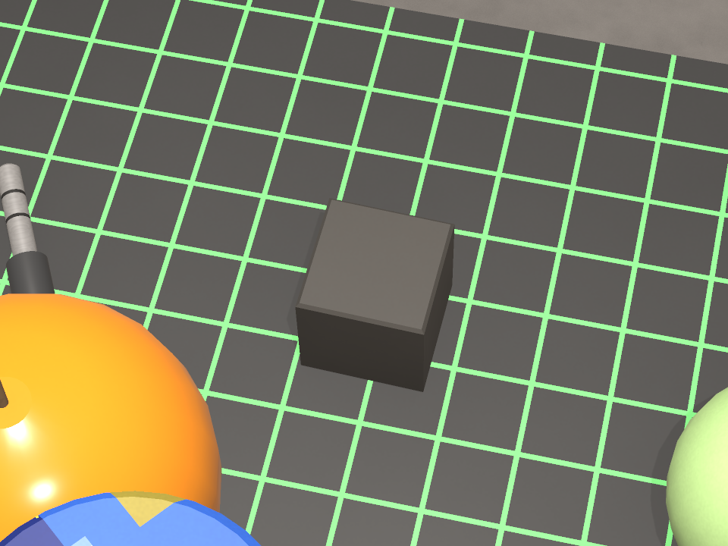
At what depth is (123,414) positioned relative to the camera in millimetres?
423

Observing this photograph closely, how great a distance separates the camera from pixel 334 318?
48.1cm

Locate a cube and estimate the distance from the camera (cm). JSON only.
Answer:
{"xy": [375, 294], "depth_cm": 48.2}

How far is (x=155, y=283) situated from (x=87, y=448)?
11.0 cm

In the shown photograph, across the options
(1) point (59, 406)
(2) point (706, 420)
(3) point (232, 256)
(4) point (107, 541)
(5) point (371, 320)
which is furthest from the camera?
(3) point (232, 256)

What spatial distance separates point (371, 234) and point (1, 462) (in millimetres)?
119

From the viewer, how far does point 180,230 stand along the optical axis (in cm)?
52.9

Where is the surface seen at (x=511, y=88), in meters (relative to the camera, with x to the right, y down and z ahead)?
(0.040, -0.050, 0.550)

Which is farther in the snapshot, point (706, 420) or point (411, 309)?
point (411, 309)

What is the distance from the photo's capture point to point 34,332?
0.429 m

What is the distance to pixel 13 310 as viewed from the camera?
43.6cm

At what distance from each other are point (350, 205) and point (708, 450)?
0.109 metres

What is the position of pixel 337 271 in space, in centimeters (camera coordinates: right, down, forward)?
(-0.6, 0.0, 48.5)

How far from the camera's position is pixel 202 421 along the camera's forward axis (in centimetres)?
44.3

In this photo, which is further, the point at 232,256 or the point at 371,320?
the point at 232,256

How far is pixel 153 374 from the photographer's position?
43.4 cm

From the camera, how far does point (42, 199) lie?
535 millimetres

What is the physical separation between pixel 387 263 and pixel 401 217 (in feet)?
0.044
